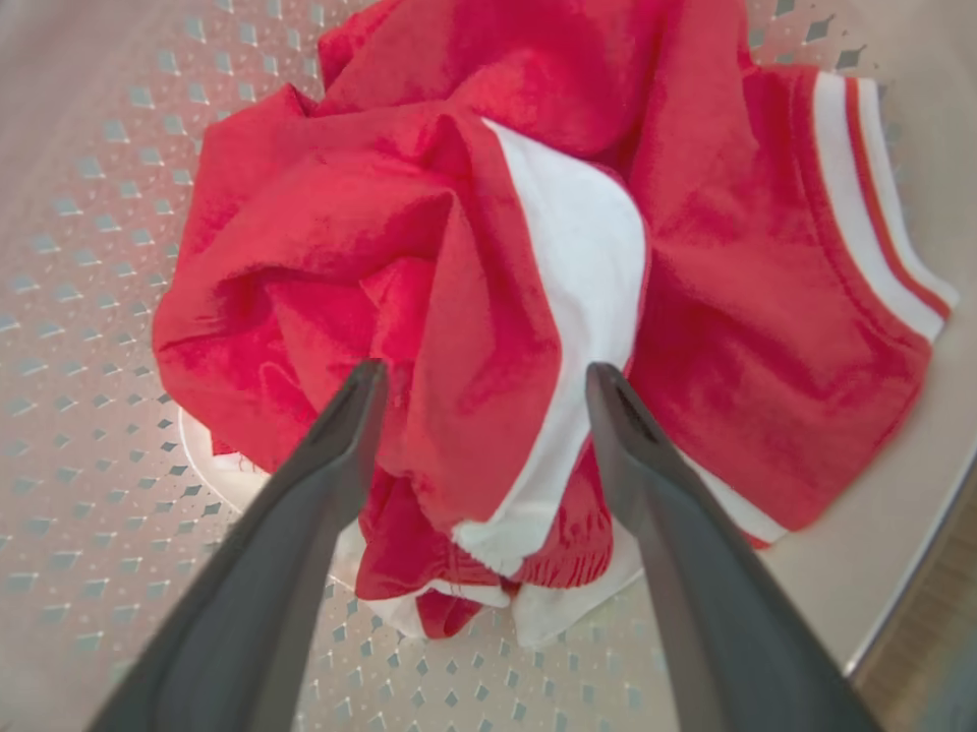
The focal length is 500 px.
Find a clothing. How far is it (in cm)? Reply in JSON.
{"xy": [390, 234], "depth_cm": 12.2}
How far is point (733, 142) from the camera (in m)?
0.139
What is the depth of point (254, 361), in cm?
16.4
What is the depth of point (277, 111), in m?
0.157
